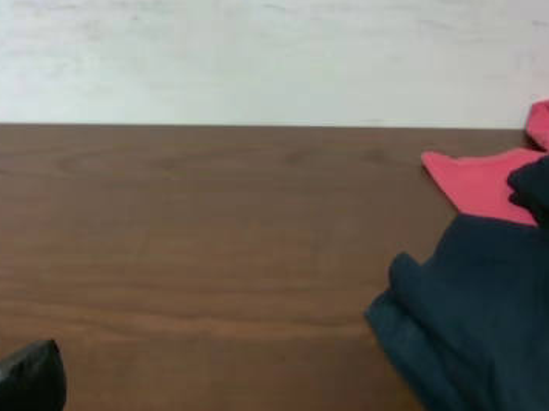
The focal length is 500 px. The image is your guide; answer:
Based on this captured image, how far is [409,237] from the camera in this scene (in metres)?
0.410

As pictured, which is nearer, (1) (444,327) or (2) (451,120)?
(1) (444,327)

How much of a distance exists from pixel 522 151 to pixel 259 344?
382mm

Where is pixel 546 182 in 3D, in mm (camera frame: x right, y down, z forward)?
(255, -22, 450)

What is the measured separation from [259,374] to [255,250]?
0.400 feet

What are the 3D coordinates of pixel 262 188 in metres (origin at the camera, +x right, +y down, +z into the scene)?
(-0.010, -0.017, 0.483)

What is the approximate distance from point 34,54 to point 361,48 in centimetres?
36.9

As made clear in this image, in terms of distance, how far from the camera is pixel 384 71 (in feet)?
1.848

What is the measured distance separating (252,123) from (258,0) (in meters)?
0.142

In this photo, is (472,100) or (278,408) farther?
(472,100)

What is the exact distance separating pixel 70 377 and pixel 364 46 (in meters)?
0.433

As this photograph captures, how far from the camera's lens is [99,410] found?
282 millimetres

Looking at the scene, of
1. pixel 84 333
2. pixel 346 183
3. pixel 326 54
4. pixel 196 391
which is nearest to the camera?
pixel 196 391

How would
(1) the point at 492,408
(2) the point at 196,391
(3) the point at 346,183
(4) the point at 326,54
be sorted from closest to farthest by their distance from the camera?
(1) the point at 492,408
(2) the point at 196,391
(3) the point at 346,183
(4) the point at 326,54

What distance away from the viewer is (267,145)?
56.3 centimetres

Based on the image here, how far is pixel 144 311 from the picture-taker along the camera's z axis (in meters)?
0.347

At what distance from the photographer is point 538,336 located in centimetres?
31.5

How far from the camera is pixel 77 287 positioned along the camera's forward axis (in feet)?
1.214

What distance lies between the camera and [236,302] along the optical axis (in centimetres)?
35.1

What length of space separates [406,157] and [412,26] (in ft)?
0.474

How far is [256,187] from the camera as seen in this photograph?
0.486m

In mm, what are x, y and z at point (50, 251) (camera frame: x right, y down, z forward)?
(-175, 36, 405)

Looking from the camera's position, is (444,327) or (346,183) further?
(346,183)
